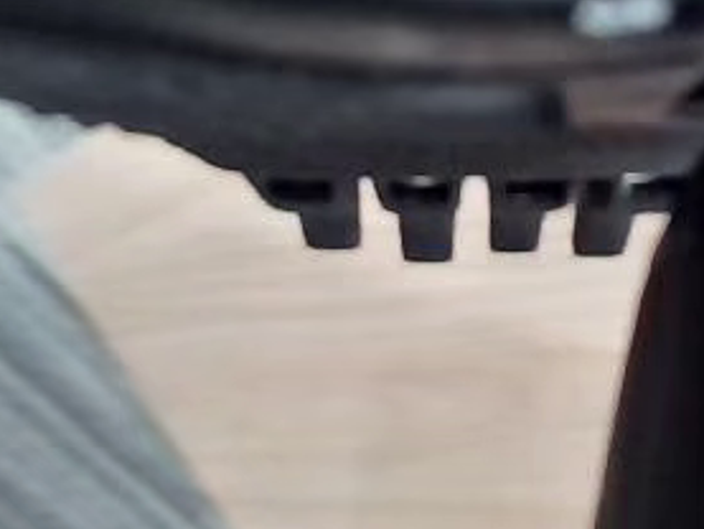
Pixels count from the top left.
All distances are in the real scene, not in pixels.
pixel <514, 497>–pixel <379, 141> distance:
35.4 cm
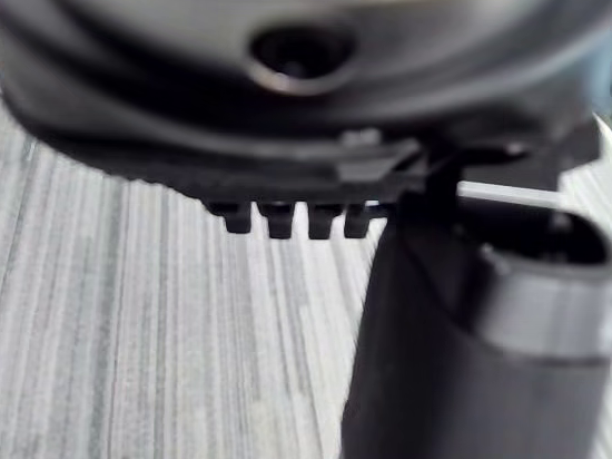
pixel <224, 321>–pixel <149, 355> distance:
11.3 cm
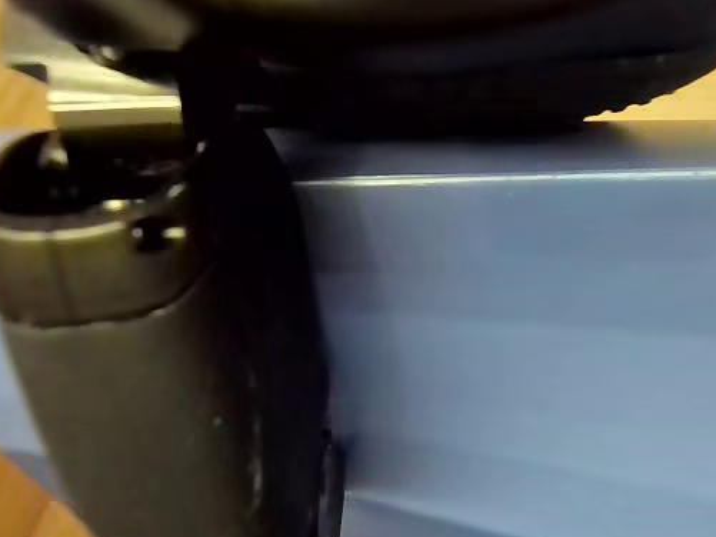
pixel <15, 430>–pixel <342, 536> distance:
9.0 cm
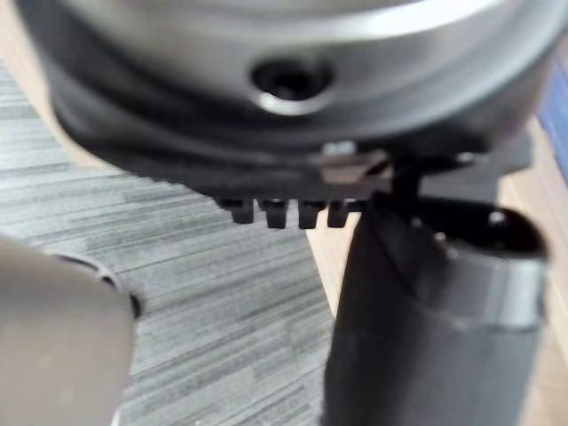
pixel <74, 287>–pixel <149, 272> distance:
43.9 cm
